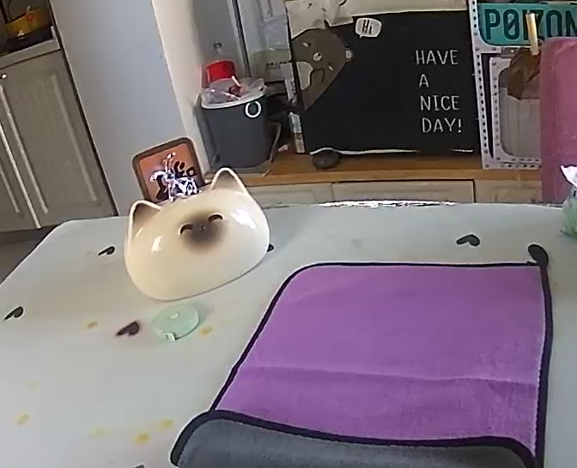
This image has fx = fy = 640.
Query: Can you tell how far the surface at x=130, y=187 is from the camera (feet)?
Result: 8.2 feet
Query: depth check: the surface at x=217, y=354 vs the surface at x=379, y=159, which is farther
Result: The surface at x=379, y=159
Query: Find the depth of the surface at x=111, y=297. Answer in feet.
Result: 2.6 feet
